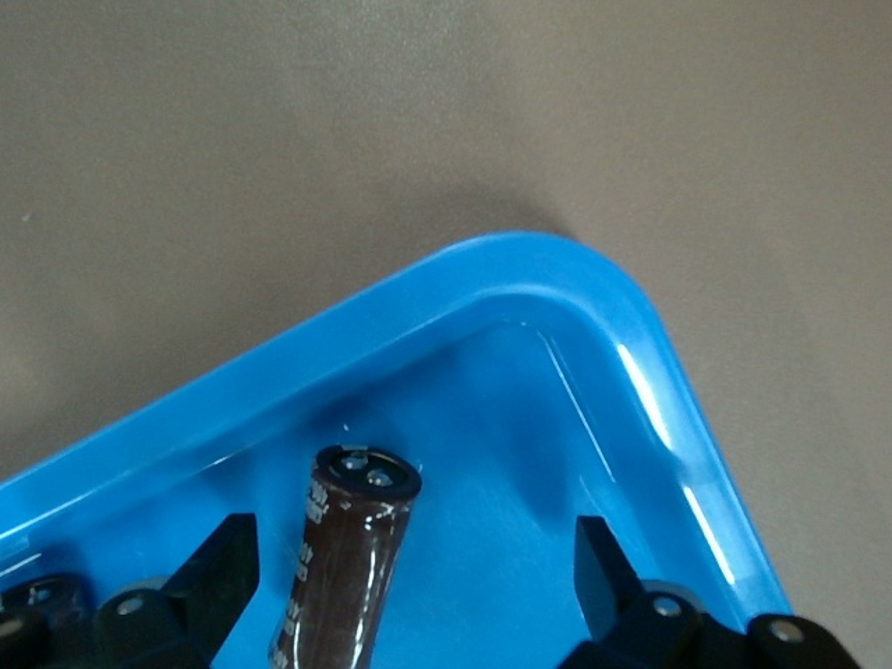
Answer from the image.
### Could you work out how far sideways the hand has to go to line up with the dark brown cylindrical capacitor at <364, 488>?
0.4 inches left.

